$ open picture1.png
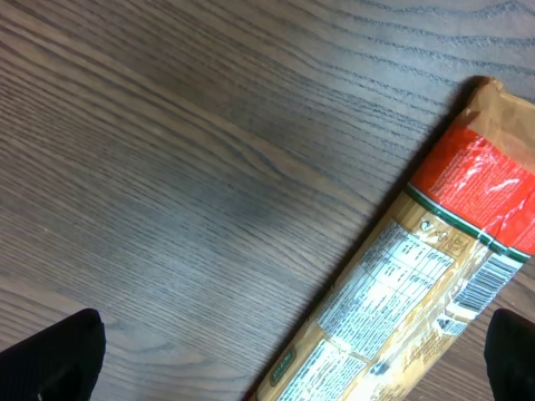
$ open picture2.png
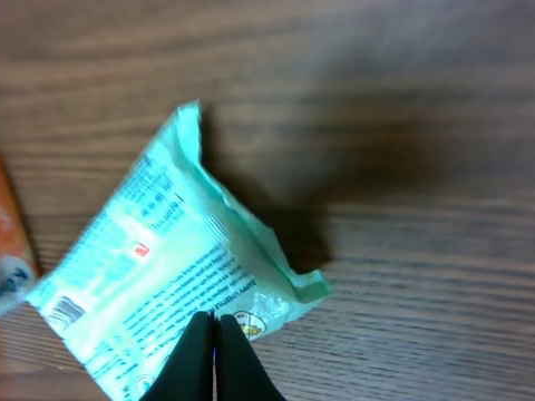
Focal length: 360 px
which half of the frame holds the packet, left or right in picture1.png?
Right
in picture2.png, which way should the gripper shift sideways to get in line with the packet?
Left
